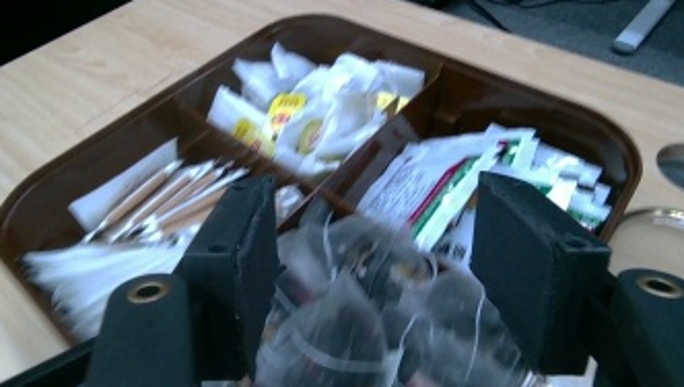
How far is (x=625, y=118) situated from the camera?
1.070ft

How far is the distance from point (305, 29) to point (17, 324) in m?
0.261

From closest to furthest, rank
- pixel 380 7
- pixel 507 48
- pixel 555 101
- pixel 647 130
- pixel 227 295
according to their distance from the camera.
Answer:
pixel 227 295
pixel 555 101
pixel 647 130
pixel 507 48
pixel 380 7

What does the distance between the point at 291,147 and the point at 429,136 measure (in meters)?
0.105

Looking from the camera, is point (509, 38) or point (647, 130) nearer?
point (647, 130)

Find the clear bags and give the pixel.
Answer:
[367, 338]

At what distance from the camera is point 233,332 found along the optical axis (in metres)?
0.073

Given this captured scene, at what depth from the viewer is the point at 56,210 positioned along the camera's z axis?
24.3cm

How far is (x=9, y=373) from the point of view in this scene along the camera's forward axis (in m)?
0.237

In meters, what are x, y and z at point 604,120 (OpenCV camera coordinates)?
(0.143, -0.040, 0.241)

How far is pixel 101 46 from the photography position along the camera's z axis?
1.430ft

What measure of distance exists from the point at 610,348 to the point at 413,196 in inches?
6.52

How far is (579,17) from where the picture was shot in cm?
168.7

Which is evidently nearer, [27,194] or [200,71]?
[27,194]

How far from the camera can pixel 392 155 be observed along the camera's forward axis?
280 millimetres

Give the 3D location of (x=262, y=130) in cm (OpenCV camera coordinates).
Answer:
(-4.9, -3.9, 27.8)

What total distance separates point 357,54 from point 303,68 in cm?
4.0

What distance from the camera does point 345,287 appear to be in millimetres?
186
